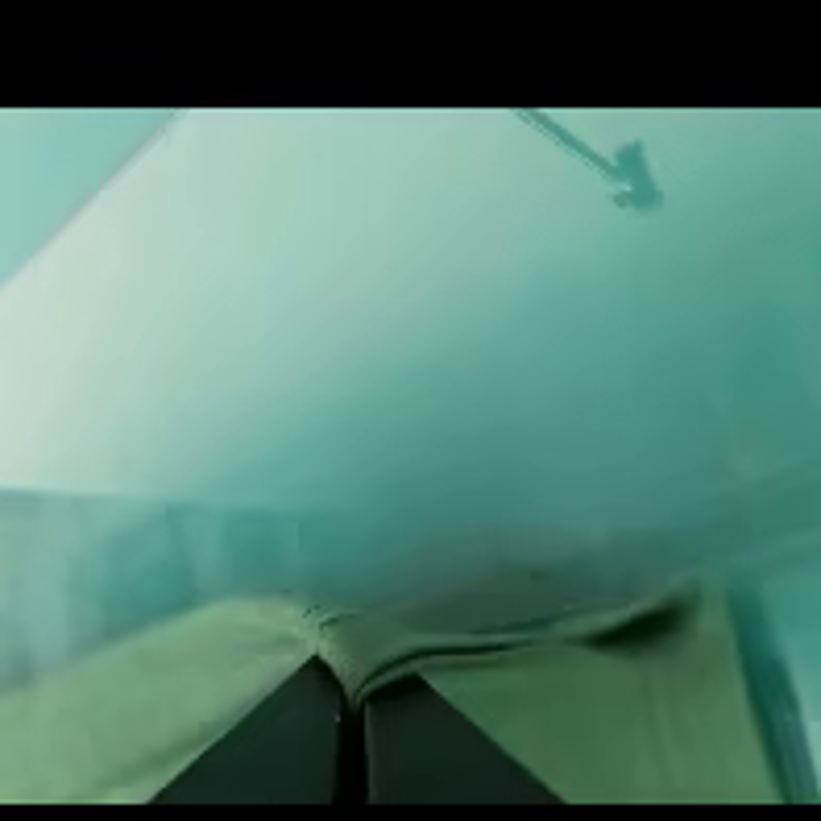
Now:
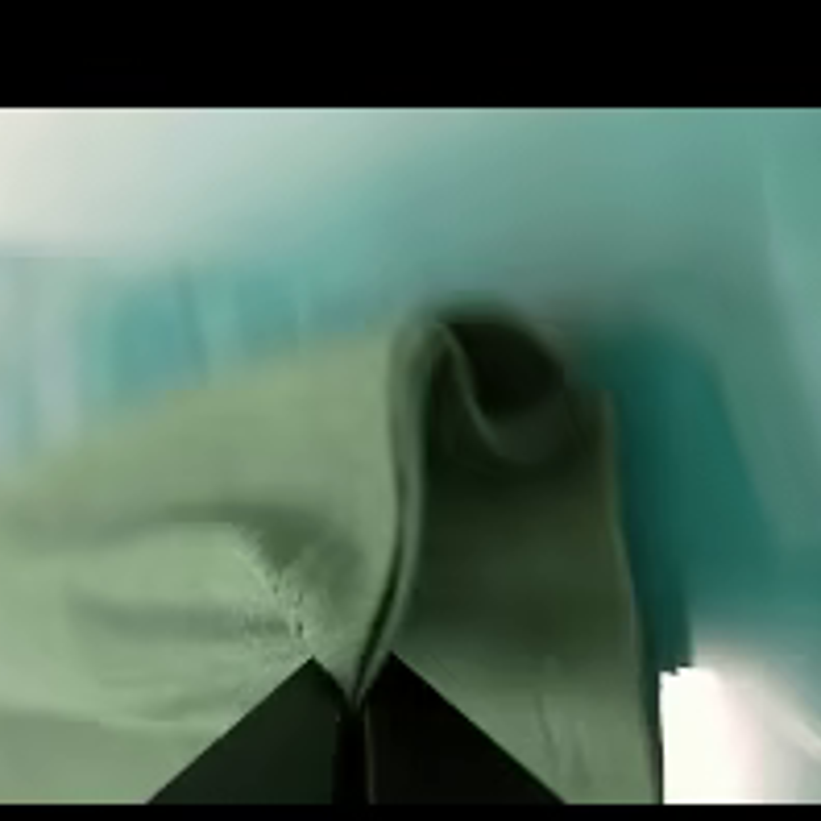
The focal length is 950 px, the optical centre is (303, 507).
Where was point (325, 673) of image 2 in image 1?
on the gripper
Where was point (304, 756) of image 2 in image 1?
on the gripper
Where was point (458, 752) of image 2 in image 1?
on the gripper
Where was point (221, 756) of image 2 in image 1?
on the gripper
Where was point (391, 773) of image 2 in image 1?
on the gripper
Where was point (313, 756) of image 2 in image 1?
on the gripper
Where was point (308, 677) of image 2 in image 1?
on the gripper
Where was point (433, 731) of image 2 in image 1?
on the gripper
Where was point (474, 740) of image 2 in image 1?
on the gripper
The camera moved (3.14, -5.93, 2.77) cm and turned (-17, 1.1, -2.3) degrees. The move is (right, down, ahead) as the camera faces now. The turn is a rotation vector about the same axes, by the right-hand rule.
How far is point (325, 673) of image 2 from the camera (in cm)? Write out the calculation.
Match in image 1: it moves with the camera, so can't triangulate
Depth by eye ~ 14.5 cm
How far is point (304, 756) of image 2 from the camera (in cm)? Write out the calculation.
Match in image 1: it moves with the camera, so can't triangulate
Depth by eye ~ 11.7 cm
